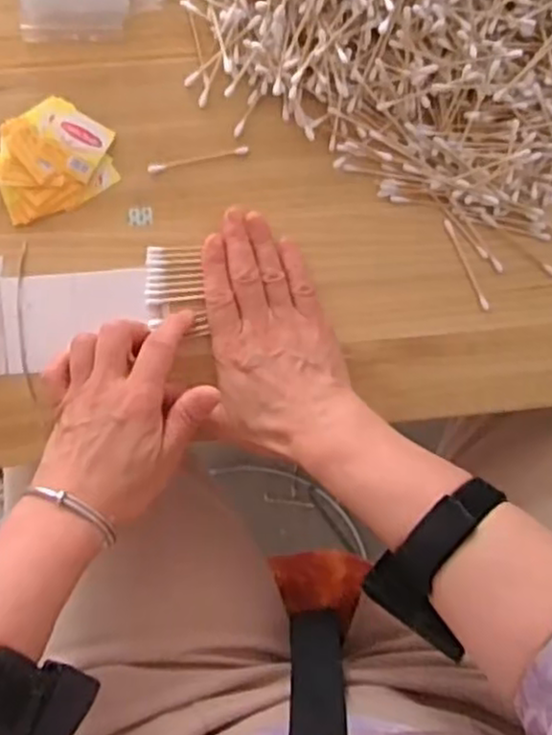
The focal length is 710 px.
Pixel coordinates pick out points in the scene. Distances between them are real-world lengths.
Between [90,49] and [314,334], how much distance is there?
0.237 m

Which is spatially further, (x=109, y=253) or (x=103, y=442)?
(x=109, y=253)

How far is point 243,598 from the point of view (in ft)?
1.636

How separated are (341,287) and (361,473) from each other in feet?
0.430

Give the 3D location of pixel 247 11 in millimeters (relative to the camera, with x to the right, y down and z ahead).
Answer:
(-19, -234, 441)

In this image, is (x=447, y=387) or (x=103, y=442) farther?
(x=447, y=387)

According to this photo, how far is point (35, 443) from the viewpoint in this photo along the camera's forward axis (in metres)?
0.459

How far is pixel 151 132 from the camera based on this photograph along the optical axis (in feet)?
1.496

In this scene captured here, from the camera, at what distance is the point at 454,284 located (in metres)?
0.475

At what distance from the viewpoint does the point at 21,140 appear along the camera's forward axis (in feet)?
1.446

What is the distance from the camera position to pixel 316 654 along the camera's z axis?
17.10 inches

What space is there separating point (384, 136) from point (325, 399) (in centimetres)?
18.1

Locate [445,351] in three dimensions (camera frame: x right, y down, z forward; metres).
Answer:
(0.115, -0.013, 0.479)

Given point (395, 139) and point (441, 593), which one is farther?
point (395, 139)

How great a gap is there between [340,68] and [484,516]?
0.937 feet

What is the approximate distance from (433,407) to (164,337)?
0.187m

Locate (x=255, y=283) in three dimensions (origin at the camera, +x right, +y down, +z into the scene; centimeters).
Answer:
(-1.3, -5.5, 45.1)

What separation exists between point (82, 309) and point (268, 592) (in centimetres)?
23.1

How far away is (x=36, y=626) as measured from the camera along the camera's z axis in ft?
1.249

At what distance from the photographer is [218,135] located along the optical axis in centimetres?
45.9

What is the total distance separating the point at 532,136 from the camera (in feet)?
1.486
